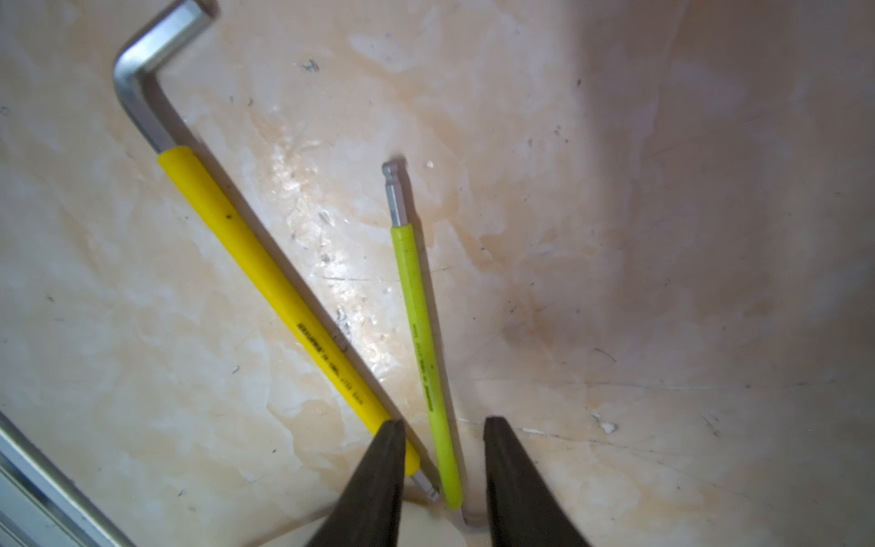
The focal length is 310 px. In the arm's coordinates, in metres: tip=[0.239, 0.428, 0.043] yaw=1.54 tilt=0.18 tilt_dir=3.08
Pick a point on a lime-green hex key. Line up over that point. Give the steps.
Lime-green hex key: pixel (402, 229)
Where the gripper would land: (440, 390)
Gap right in the image ≈ -0.014 m
Gap up in the image ≈ 0.059 m
Image right, in the arm's axes = (cos(yaw), sin(yaw)) = (cos(1.54), sin(1.54)) = (0.031, 1.000)
Image up, in the arm's axes = (-sin(yaw), cos(yaw)) = (-1.000, 0.031)
Move = gap right × image right + gap up × image up = -0.014 × (0.031, 1.000) + 0.059 × (-1.000, 0.031) = (-0.059, -0.012) m
Target = tip + move = (0.239, 0.428) + (-0.059, -0.012) = (0.180, 0.416) m
Distance to move = √((-0.059)² + (-0.012)²) = 0.060 m
Lined up before moving (within 0.02 m)? 0.060 ≥ 0.02, so no
